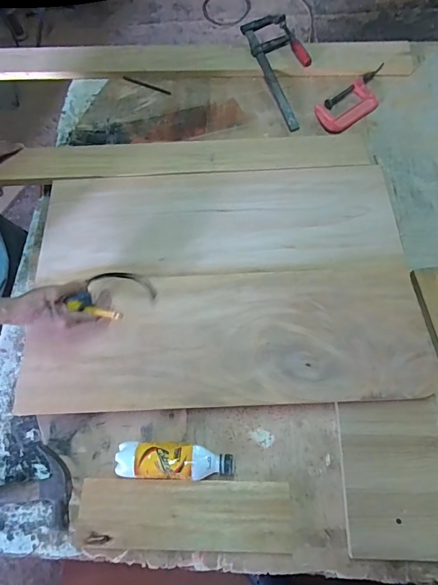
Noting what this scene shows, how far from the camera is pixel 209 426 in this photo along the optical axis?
0.698 m

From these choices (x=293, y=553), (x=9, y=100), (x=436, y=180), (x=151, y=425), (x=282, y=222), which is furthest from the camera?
(x=9, y=100)

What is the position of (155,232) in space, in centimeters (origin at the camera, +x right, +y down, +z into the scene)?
(-13.4, -12.5, 80.7)

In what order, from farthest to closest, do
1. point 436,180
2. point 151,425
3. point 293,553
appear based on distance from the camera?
point 436,180 > point 151,425 > point 293,553

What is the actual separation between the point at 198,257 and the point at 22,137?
6.521ft

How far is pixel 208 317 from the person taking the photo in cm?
71.7

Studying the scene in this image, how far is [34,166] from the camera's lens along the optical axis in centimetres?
88.8

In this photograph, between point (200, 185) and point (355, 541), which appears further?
point (200, 185)

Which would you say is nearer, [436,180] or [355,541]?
[355,541]

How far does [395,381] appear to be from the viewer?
670 millimetres

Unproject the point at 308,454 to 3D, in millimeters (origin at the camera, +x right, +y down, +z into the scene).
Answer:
(157, 282, 674)

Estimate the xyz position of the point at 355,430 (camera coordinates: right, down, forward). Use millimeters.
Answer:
(235, 238, 663)

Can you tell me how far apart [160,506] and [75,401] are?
22.6 cm

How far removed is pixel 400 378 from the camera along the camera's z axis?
2.204ft

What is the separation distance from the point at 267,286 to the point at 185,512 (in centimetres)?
41.7

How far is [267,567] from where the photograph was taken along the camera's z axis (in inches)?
23.75

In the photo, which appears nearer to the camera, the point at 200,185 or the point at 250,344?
the point at 250,344

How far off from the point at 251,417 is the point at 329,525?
20.7 centimetres

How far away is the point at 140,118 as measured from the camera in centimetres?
100.7

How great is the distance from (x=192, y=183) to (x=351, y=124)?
0.452 metres

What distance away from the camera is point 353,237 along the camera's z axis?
2.564 ft

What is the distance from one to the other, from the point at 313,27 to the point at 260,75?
70.25 inches

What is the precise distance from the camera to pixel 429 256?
80.3 cm
